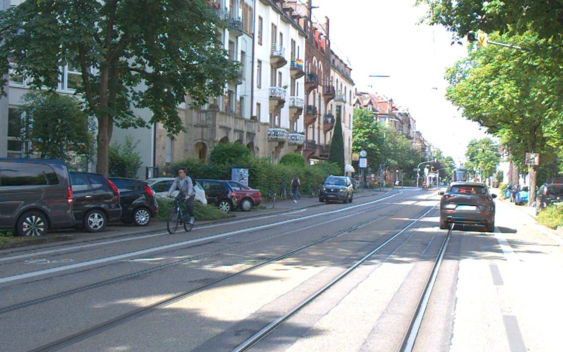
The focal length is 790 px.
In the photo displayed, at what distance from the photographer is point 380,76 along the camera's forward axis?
61583 mm

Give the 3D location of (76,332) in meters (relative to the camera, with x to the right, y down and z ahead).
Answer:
(-1.96, 1.43, 7.65)

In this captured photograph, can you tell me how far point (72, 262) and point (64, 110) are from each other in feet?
64.9

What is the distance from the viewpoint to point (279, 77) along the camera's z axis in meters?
75.1

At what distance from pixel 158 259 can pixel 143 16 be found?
42.2 feet

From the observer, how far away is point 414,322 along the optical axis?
8.45 metres

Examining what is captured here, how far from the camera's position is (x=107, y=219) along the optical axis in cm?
2209

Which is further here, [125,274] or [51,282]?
[125,274]

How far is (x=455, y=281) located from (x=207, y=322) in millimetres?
5108

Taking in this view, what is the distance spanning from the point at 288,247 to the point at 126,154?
2947 cm

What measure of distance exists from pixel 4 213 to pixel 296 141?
62.0 metres

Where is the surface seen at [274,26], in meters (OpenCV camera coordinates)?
(-0.61, -12.92, 71.31)

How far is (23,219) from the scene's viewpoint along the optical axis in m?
18.4

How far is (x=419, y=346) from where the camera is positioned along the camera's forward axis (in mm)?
7201

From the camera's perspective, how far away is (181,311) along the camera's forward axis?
877 centimetres

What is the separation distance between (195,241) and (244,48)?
4515 cm

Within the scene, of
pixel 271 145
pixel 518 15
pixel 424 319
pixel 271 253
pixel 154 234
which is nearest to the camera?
pixel 424 319

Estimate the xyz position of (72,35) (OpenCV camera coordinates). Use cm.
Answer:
(-615, -396, 2354)

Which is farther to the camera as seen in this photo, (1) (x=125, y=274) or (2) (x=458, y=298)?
(1) (x=125, y=274)

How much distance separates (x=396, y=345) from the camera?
724cm

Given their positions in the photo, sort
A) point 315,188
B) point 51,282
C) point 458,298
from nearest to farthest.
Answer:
point 458,298 < point 51,282 < point 315,188

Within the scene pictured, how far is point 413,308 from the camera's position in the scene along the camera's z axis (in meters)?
9.36
